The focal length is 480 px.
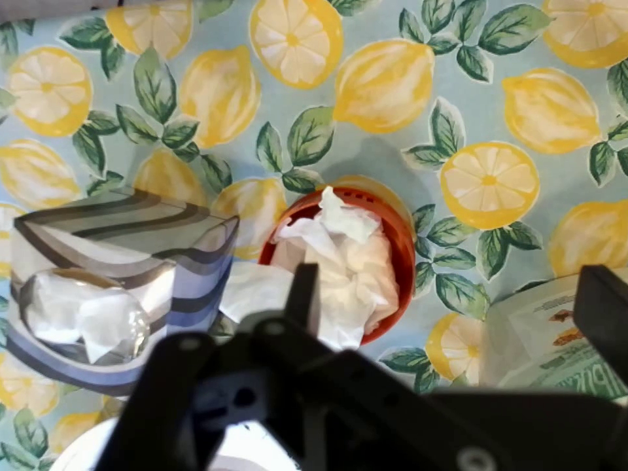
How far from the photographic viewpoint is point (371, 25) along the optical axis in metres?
0.38

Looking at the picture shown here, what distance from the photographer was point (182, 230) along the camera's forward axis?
359 millimetres

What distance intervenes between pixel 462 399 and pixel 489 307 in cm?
34.8

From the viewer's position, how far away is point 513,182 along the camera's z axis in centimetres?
38.5

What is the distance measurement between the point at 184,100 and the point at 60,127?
4.60 inches

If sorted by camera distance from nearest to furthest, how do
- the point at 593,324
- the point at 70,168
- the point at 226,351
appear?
the point at 226,351
the point at 593,324
the point at 70,168

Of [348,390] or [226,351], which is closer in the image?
[348,390]

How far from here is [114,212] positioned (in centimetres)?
36.8

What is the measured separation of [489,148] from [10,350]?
0.39 m

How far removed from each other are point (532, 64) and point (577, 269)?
0.17 metres

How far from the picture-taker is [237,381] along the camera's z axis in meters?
0.11

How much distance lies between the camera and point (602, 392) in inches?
8.26

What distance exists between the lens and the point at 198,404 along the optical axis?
102 millimetres

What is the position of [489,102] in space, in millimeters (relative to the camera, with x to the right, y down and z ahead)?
(141, -107, 374)

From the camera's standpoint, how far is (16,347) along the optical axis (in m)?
0.36

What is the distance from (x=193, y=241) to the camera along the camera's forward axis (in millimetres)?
347

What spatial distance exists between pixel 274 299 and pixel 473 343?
7.62 inches

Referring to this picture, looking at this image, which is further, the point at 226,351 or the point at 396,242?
the point at 396,242

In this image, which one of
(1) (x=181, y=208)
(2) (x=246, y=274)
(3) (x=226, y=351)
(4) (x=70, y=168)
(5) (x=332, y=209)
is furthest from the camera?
(4) (x=70, y=168)

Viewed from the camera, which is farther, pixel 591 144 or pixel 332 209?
pixel 591 144

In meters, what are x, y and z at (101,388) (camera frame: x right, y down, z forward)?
(-0.145, 0.105, 0.345)

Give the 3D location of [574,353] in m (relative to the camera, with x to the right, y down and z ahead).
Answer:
(0.133, 0.061, 0.235)

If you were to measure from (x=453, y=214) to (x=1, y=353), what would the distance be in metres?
0.47
